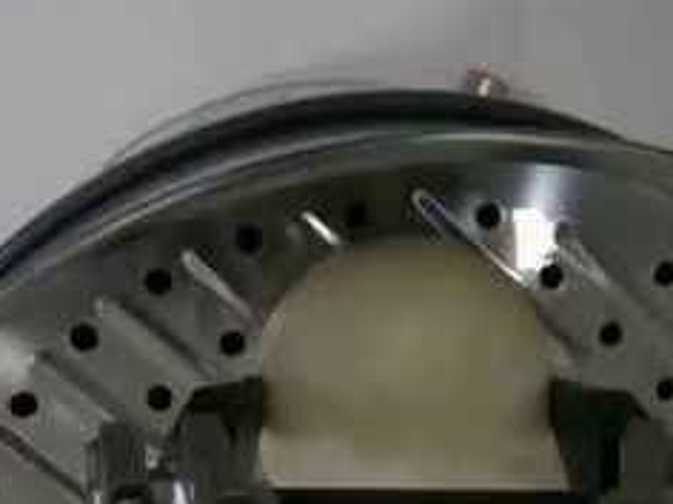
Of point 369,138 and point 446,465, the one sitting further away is point 446,465.
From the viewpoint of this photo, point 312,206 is 23.5 centimetres away.
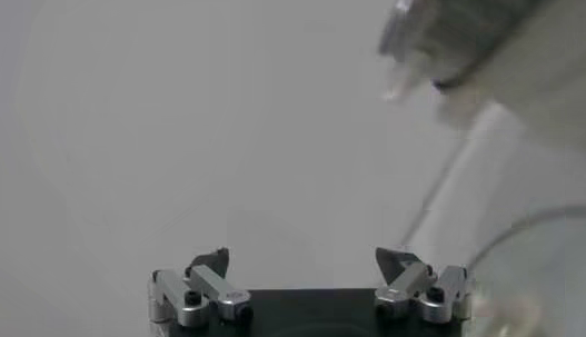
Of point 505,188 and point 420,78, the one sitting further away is point 505,188.
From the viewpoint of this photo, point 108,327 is 74.2 centimetres away.
